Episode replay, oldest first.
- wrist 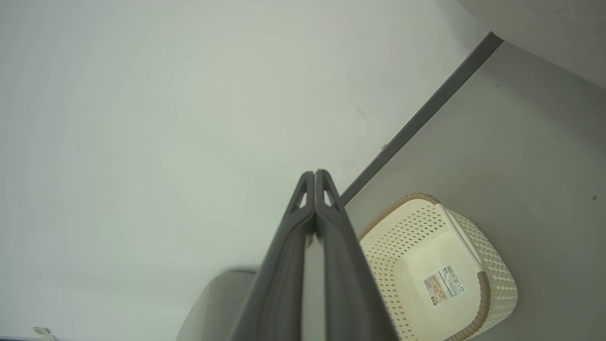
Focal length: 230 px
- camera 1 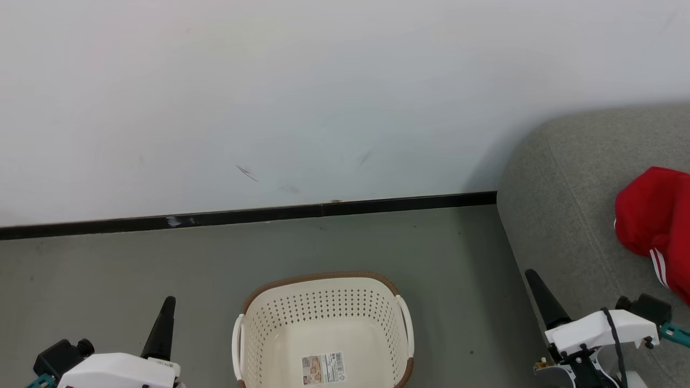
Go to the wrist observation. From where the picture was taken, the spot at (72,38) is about 14.7 in away.
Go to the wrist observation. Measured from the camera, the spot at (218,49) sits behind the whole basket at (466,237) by 4.1 in.
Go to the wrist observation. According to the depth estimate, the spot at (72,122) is 18.2 in from the camera.
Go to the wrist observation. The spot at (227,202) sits 29.8 in from the camera.
